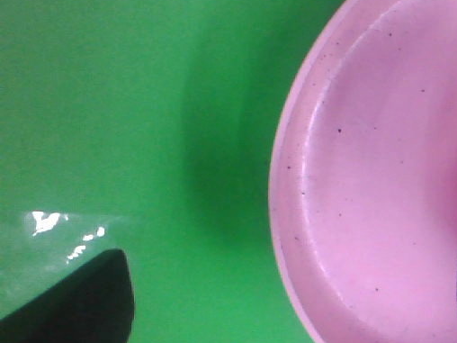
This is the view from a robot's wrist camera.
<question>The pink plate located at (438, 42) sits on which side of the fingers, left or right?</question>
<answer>right</answer>
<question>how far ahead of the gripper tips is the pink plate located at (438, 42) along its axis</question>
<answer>8 cm</answer>
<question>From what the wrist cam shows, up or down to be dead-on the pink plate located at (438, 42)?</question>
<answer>up</answer>
